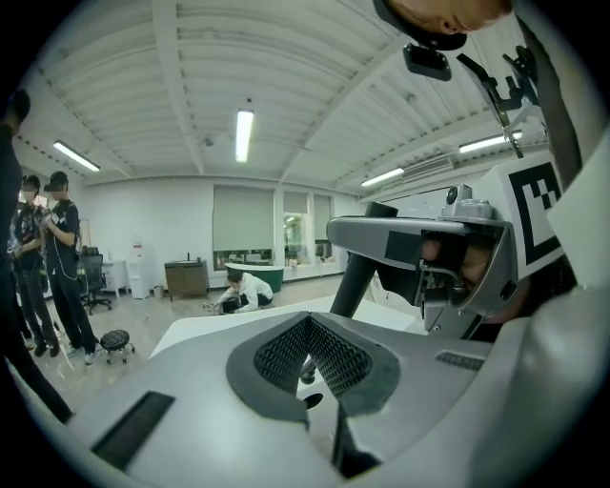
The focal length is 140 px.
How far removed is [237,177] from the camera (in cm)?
326.9

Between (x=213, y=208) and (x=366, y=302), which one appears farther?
(x=213, y=208)

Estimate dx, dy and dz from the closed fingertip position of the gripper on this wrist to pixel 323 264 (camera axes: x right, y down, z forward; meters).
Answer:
(0.496, 0.619, 4.206)

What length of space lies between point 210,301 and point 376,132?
4301 millimetres

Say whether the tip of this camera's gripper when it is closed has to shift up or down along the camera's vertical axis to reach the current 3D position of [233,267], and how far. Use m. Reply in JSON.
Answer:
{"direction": "down", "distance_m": 0.464}

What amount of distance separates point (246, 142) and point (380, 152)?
261.4 cm

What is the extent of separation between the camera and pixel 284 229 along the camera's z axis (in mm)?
3878

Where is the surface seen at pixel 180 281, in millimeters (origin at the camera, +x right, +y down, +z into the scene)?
(-2427, 756, 2193)

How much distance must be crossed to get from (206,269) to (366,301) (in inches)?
123.54

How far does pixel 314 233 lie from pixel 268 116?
3131mm

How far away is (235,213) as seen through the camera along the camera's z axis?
131.53 inches

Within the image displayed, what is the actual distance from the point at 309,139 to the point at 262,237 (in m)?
2.552

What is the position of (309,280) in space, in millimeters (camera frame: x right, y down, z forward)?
(65, 1083, 3977)

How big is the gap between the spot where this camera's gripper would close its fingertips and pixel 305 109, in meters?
2.376

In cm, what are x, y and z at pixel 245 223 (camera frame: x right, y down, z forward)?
(-155.8, -47.9, 346.3)

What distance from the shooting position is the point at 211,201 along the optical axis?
3.011 meters

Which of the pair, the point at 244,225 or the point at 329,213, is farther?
the point at 329,213

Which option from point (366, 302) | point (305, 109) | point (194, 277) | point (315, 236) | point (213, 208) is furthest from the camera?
point (315, 236)

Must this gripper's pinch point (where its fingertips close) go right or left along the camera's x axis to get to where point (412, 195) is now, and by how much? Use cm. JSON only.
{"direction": "right", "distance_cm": 150.3}

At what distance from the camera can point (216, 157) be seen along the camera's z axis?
246.3cm

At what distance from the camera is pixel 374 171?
10.115ft

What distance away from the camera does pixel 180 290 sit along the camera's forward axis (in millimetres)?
2188

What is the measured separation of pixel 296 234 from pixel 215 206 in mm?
2252

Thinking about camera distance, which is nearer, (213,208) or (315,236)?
(213,208)

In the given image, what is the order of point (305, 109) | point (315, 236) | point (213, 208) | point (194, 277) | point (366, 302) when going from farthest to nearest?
point (315, 236), point (213, 208), point (194, 277), point (305, 109), point (366, 302)

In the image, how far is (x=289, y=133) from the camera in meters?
2.081

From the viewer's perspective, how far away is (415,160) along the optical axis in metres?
2.639
